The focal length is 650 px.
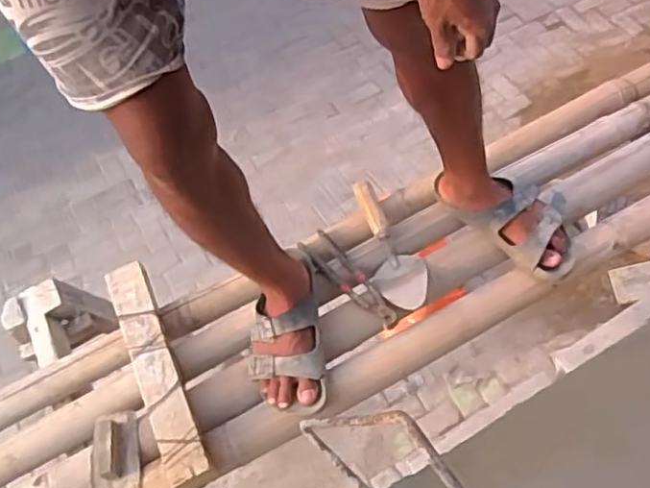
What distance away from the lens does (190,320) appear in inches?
42.06

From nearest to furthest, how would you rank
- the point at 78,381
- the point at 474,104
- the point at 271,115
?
the point at 474,104 → the point at 78,381 → the point at 271,115

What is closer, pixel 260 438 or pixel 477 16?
pixel 477 16

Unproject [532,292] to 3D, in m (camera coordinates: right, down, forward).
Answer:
(0.326, 0.076, 0.994)

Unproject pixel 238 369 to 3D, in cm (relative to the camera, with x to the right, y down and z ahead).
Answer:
(-12.3, 18.3, 97.6)

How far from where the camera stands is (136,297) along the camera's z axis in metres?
1.043

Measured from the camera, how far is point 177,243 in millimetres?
2870

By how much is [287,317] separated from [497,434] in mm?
557

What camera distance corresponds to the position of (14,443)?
982 mm

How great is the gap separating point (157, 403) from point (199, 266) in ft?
6.177

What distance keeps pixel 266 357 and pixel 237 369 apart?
0.171ft

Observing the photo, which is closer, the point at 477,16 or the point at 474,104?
the point at 477,16

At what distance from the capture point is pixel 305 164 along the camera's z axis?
2.907m

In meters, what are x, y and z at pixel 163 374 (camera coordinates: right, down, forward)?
(-0.226, 0.186, 0.963)

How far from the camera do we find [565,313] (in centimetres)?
256.9

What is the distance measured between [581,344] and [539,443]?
2064mm

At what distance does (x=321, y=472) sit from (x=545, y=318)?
40.69 inches

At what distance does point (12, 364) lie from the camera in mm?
2702

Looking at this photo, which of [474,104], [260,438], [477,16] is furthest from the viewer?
[260,438]

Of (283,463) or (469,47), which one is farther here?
(283,463)

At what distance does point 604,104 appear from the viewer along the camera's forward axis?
3.814 feet

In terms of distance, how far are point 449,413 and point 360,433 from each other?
330mm

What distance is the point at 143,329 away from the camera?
1.001 metres
